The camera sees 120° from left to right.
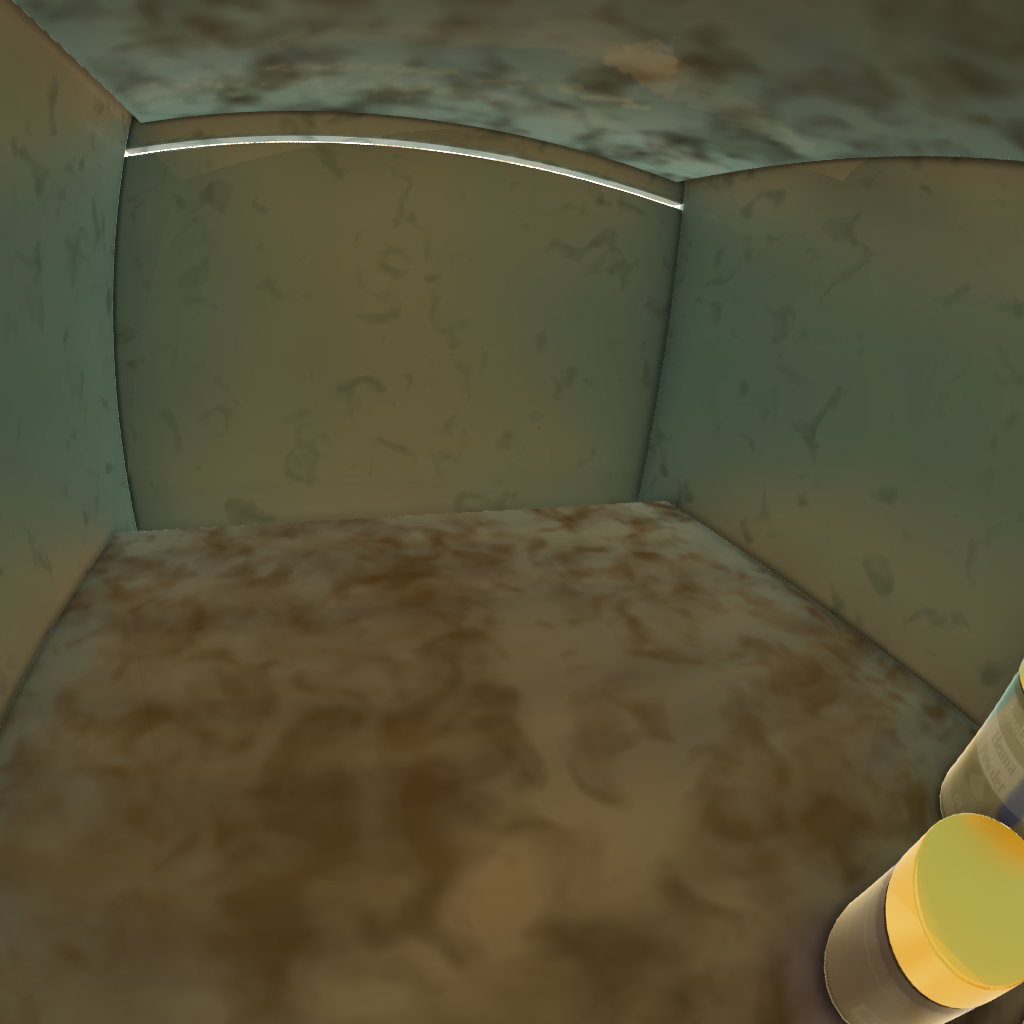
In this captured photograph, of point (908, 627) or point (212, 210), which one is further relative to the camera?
point (212, 210)

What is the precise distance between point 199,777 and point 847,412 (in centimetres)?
35.7

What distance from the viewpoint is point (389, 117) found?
0.250 meters

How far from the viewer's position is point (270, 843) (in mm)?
109

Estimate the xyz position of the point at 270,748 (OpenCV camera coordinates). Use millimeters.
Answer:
(-83, 82, 142)

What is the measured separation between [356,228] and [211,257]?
10.0 cm

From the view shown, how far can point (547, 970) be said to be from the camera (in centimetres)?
8.5

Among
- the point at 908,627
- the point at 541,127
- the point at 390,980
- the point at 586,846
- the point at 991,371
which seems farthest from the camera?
the point at 541,127

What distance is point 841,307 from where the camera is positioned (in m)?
0.232

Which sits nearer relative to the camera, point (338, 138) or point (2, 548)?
point (2, 548)

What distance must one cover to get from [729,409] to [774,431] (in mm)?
47

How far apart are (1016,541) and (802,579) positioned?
0.485ft

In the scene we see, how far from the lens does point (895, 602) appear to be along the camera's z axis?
21.5 cm

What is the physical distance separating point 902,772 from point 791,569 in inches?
6.60

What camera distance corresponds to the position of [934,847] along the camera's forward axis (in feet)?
0.226

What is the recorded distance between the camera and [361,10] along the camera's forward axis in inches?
4.80

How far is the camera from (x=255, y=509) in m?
0.330

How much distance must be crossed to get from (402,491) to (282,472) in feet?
0.304

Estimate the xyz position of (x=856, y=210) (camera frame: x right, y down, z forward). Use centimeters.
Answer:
(20.7, -18.1, 20.4)

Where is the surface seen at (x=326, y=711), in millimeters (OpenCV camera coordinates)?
(-69, 74, 163)

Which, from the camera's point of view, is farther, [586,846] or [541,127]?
[541,127]

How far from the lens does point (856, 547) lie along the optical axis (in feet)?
0.791

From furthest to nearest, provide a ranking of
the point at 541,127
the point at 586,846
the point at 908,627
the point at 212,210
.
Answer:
the point at 541,127, the point at 212,210, the point at 908,627, the point at 586,846
